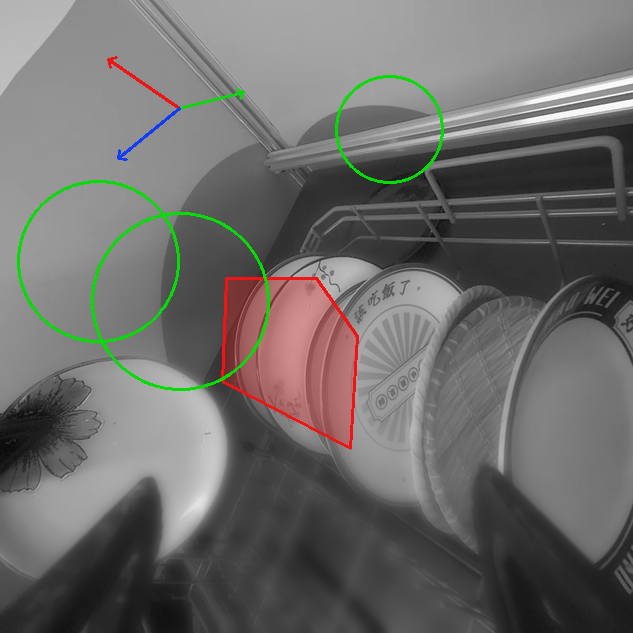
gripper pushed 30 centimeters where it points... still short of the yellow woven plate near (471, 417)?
No.
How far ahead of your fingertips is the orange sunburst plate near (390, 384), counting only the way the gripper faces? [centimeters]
Approx. 18.7 centimeters.
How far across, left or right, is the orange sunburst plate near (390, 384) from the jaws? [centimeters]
Right: 7.8 centimeters.
